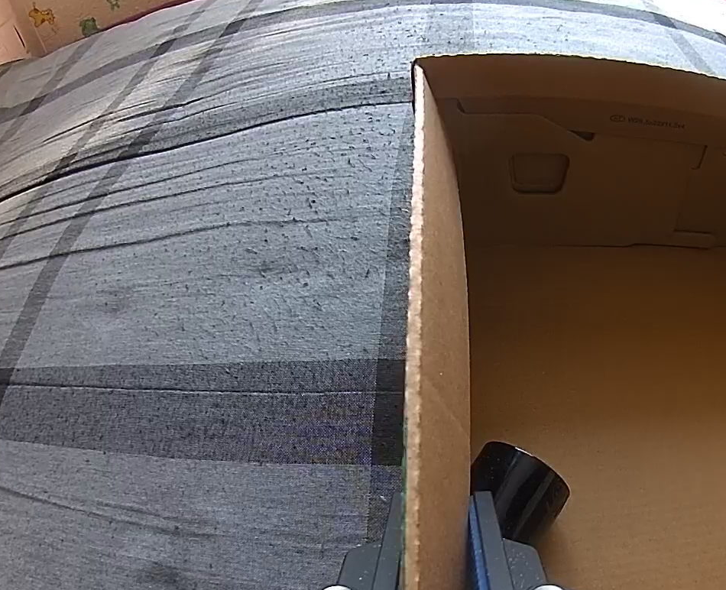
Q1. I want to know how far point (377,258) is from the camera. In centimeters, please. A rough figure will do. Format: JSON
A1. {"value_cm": 27}

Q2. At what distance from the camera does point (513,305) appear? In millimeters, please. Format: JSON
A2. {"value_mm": 229}

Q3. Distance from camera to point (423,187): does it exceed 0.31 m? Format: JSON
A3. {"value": false}

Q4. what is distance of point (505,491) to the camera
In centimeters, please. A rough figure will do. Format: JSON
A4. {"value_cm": 14}

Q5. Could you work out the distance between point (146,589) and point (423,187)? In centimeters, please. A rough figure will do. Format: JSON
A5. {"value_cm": 20}

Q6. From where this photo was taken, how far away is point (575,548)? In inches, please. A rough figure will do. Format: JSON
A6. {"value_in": 6}

